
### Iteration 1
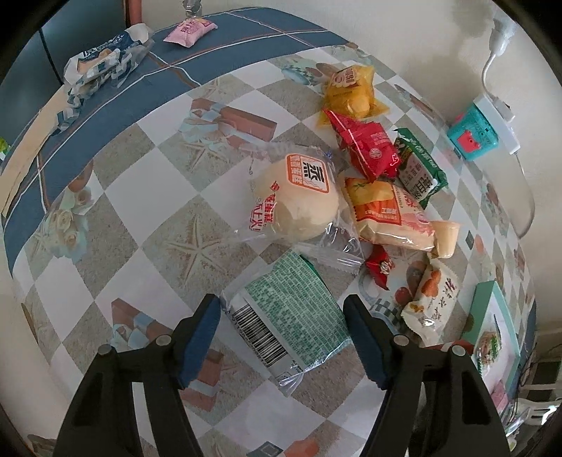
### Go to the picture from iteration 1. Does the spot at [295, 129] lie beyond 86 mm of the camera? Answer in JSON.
{"value": true}

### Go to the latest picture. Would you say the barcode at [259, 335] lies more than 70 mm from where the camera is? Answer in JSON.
{"value": true}


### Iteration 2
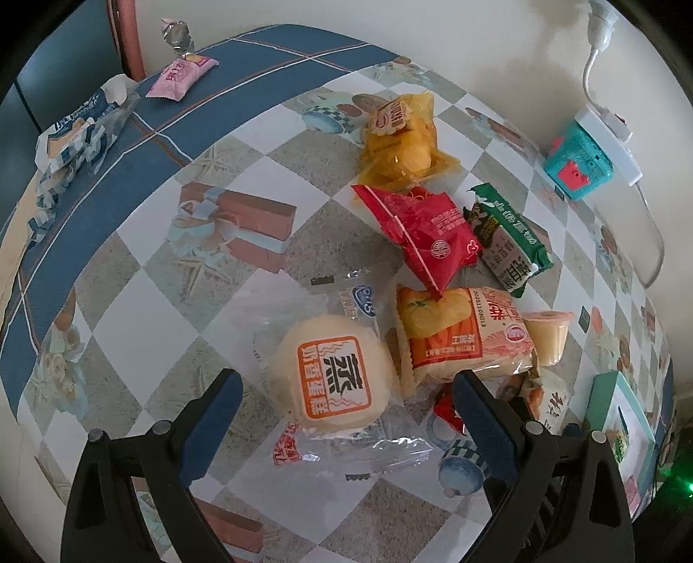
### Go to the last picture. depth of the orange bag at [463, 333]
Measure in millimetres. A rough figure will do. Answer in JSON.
{"value_mm": 122}

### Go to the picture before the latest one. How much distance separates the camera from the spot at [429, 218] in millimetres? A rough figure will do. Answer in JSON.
{"value_mm": 200}


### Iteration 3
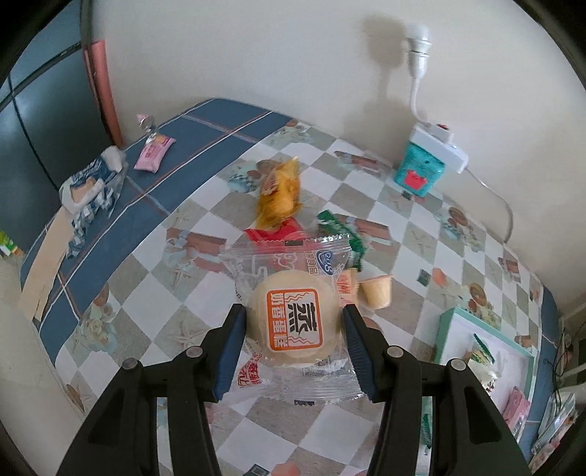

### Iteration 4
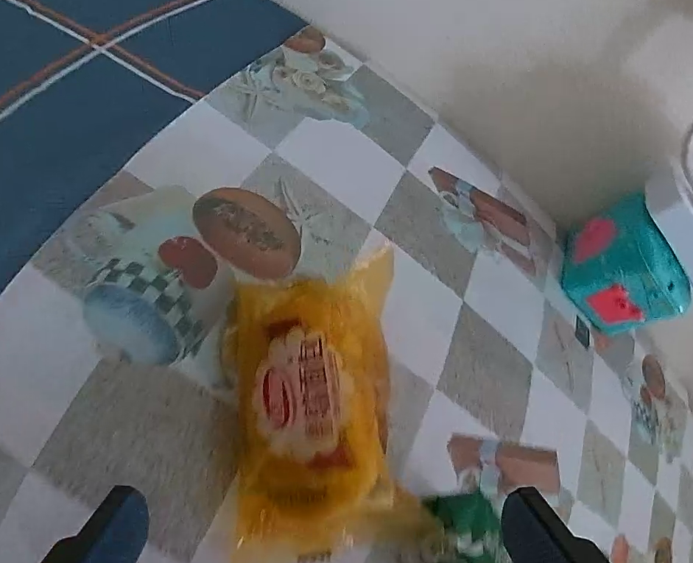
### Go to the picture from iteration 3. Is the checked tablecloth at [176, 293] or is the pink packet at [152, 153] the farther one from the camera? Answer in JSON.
{"value": "pink packet"}

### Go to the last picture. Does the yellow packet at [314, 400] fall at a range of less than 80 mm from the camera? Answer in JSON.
{"value": false}

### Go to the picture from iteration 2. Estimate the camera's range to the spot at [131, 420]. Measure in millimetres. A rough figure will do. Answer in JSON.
{"value_mm": 111}

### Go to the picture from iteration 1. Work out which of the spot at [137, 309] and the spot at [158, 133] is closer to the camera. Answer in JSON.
{"value": "spot at [137, 309]"}

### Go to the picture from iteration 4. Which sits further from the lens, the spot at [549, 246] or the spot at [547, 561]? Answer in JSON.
{"value": "spot at [549, 246]"}

